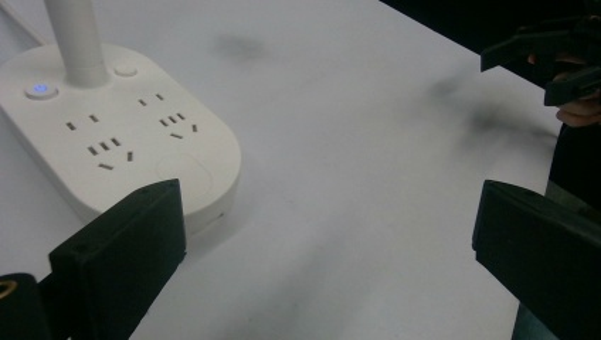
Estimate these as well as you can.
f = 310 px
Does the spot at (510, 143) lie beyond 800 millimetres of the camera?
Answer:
Nope.
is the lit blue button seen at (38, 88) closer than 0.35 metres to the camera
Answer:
Yep.
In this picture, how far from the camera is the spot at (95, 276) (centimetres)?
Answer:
5.6 centimetres.
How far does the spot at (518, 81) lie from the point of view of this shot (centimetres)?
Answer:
51.2 centimetres.
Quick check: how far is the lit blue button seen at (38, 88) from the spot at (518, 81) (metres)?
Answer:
0.628 metres.
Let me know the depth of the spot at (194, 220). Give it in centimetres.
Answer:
16.8 centimetres.
